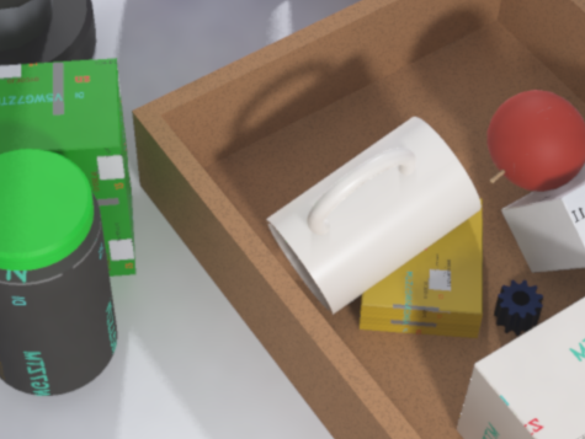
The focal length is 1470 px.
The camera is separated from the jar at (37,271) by seventy-six centimetres.
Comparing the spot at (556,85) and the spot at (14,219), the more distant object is the spot at (556,85).
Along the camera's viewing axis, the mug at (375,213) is eighty-five centimetres out.
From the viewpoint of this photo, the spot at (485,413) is eighty centimetres away.
